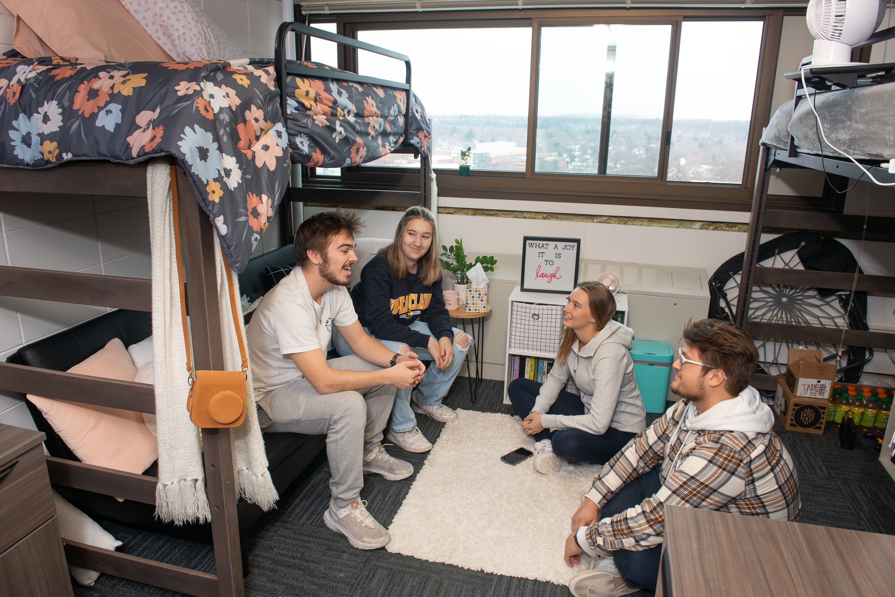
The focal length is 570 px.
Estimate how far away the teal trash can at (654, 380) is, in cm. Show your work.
Edges: (653, 340), (648, 412)
True span ≈ 37.2 cm
Span in the image = √((653 − 648)² + (412 − 340)²) = 72 px
Depth = focal length × true span ÷ span in the image = 570 × 37.2 ÷ 72 = 294.5 cm
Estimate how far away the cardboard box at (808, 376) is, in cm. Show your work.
Edges: (786, 373), (835, 372)
True span ≈ 23.8 cm
Span in the image = √((835 − 786)² + (373 − 372)²) = 49 px
Depth = focal length × true span ÷ span in the image = 570 × 23.8 ÷ 49 = 276.9 cm
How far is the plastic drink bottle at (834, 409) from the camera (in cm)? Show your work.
Edges: (838, 385), (828, 427)
True span ≈ 21.9 cm
Span in the image = √((838 − 828)² + (427 − 385)²) = 43 px
Depth = focal length × true span ÷ span in the image = 570 × 21.9 ÷ 43 = 290.3 cm
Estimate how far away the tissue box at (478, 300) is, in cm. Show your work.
Edges: (476, 287), (476, 312)
True span ≈ 13.5 cm
Span in the image = 312 − 287 = 25 px
Depth = focal length × true span ÷ span in the image = 570 × 13.5 ÷ 25 = 307.8 cm
